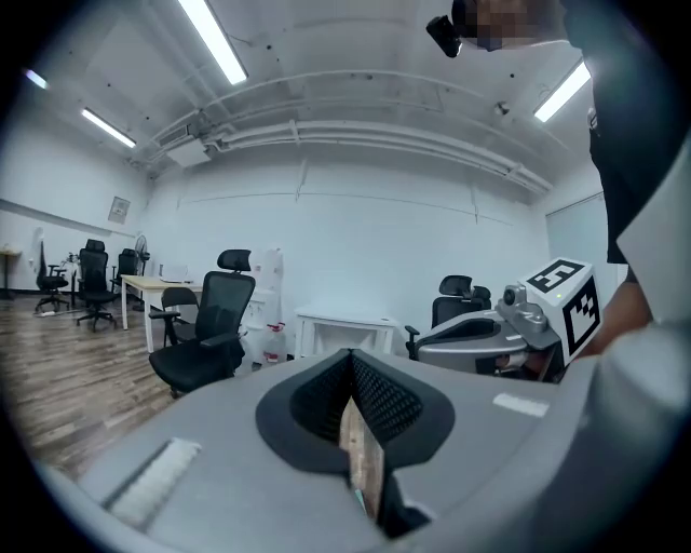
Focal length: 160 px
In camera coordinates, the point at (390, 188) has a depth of 1.92m.
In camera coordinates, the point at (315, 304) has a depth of 1.85m.
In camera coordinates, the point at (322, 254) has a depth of 1.90m.
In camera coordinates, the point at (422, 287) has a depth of 1.83m.
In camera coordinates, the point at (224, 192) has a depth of 2.04m.
